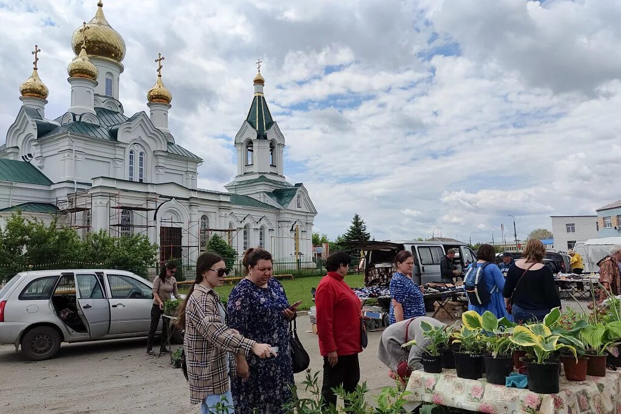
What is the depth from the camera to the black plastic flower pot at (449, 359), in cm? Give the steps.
Edge pixels: (447, 348), (449, 369)
Physical span across the view ≈ 14.9 cm
Span in the image = √((449 − 447)² + (369 − 348)²) = 21 px
Focal length ≈ 460 px
Distance from the camera = focal length × physical span / span in the image = 460 × 14.9 / 21 = 326.4 cm
